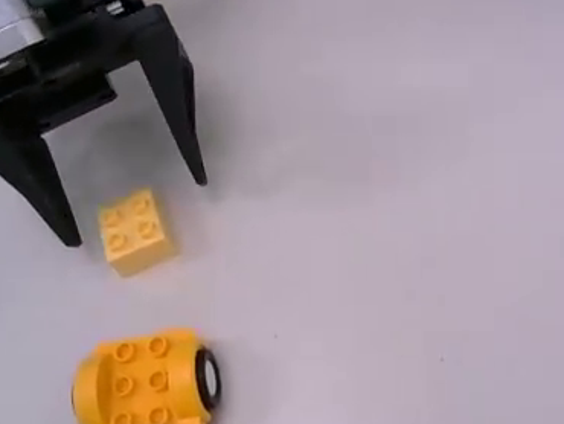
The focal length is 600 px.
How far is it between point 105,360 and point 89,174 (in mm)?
136

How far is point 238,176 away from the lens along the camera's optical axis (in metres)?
0.341

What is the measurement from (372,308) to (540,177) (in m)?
0.111

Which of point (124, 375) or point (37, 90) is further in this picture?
point (37, 90)

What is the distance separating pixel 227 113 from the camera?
1.202ft

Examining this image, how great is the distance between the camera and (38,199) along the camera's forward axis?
11.73 inches

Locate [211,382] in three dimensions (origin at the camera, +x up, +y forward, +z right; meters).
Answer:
(-0.077, 0.267, -0.032)

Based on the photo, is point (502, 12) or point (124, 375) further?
point (502, 12)

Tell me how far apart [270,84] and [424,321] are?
0.177 metres

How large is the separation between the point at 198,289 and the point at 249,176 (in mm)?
72

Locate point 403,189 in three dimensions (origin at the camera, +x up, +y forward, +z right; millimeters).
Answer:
(11, 314, 64)

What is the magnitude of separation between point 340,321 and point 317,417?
0.152ft

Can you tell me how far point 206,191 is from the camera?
13.35 inches

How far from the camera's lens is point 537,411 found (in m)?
0.245

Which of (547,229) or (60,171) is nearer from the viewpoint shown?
(547,229)

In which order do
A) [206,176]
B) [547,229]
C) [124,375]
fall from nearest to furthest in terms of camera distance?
[124,375] → [547,229] → [206,176]

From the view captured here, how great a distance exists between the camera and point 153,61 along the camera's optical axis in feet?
0.945

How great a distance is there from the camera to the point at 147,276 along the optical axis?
0.318 meters

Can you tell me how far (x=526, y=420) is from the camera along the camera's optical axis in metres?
0.244

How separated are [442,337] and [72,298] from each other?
193 millimetres

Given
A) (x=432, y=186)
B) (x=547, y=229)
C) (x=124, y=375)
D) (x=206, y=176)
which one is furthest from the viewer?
(x=206, y=176)

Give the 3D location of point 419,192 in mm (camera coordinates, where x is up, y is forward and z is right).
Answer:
(10, 311, 72)

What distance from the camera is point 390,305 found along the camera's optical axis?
0.283 m
